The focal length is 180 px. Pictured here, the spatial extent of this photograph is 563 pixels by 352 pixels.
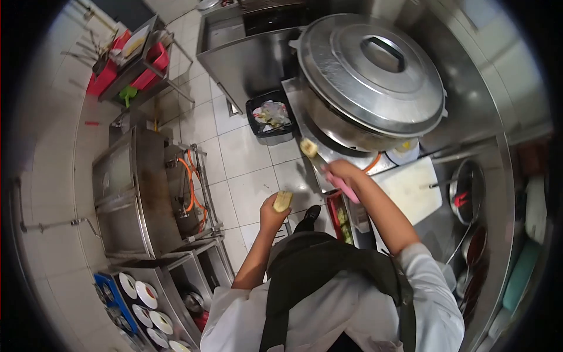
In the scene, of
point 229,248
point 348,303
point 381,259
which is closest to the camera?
point 348,303

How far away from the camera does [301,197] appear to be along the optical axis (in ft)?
4.36

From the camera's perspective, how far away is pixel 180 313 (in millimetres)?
589

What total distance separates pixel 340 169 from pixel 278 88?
0.85m

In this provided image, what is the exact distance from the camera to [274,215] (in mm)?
487

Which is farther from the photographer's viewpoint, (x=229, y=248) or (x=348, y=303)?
(x=229, y=248)

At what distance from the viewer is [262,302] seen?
0.21 m

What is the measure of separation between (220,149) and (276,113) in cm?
62.0

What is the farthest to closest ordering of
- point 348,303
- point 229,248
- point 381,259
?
point 229,248 > point 381,259 > point 348,303

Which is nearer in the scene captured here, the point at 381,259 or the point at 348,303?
the point at 348,303

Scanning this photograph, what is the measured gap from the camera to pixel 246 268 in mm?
416

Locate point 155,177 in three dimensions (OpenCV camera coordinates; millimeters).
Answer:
(-665, 0, 772)

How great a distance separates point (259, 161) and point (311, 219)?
601mm

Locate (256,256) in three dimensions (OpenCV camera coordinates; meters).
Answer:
(-0.070, 0.202, 0.433)

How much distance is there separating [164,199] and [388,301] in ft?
3.29

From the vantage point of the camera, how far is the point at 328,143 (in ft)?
2.62

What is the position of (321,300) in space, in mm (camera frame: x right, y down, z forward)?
(51, 164, 197)

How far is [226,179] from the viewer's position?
1.44 metres

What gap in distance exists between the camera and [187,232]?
54.22 inches

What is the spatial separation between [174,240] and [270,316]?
0.81 meters

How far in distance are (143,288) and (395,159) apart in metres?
1.37

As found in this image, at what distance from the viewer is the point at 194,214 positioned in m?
1.42
